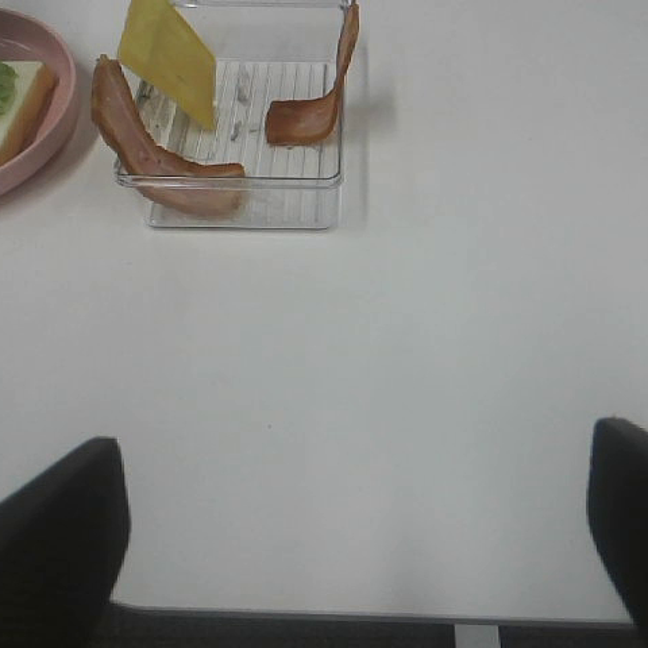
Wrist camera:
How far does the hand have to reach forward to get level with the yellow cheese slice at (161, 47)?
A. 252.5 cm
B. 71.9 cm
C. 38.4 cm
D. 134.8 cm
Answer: C
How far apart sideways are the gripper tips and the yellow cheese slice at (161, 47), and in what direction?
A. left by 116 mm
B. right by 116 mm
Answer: A
